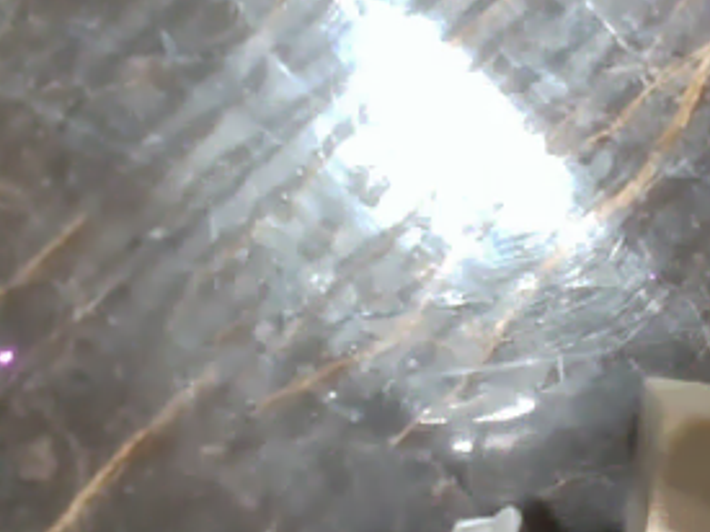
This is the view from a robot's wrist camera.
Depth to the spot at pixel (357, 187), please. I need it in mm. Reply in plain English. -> Somewhere near 240mm.
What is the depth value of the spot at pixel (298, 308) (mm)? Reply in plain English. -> Roughly 242mm.
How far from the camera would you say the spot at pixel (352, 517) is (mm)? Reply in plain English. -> 240mm from the camera.
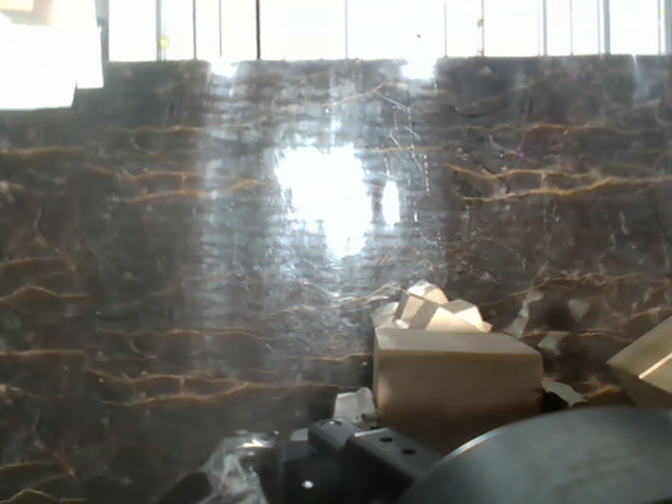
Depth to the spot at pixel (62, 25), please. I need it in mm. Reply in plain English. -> Somewhere near 464mm.
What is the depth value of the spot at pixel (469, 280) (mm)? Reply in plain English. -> Roughly 454mm.
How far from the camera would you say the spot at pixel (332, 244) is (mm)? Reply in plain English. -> 457mm from the camera.
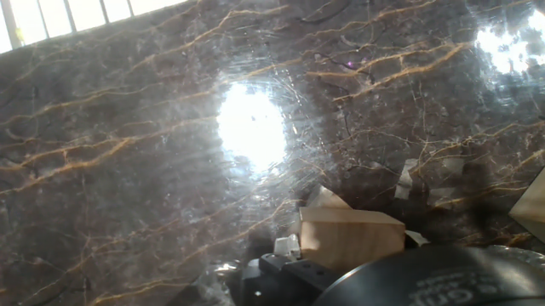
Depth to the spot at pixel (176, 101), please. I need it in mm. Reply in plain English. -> Somewhere near 287mm.
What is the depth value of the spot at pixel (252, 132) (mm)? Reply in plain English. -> Roughly 287mm.
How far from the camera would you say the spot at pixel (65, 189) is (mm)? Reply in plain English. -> 285mm from the camera.
